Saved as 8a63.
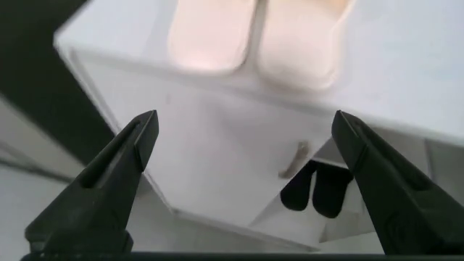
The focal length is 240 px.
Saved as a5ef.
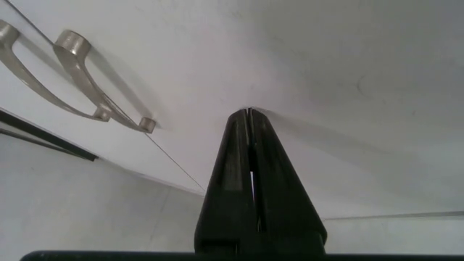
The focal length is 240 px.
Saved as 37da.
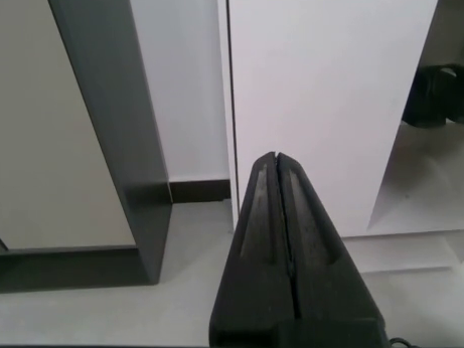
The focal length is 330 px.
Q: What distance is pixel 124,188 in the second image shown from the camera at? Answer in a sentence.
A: Its depth is about 84.6 centimetres.
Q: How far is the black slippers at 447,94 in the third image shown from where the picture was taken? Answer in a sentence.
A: It's 55.4 centimetres away.
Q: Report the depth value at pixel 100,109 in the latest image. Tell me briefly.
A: Around 46.2 centimetres.
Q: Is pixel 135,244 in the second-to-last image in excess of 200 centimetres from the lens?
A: No
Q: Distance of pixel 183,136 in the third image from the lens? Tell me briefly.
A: Maybe 77.4 centimetres.
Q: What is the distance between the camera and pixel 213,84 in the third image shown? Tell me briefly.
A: Looks like 69.7 centimetres.
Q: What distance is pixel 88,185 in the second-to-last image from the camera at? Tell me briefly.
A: 85.7 centimetres or so.
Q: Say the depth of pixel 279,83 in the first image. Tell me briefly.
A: 24.9 centimetres from the camera.
